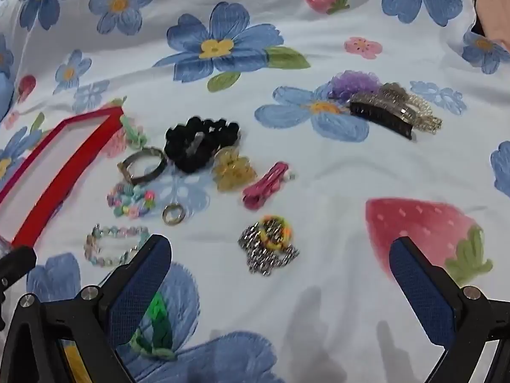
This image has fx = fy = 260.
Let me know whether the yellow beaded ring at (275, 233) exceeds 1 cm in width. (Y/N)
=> Y.
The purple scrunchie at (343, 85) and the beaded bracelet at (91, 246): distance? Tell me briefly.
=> About 35.9 cm.
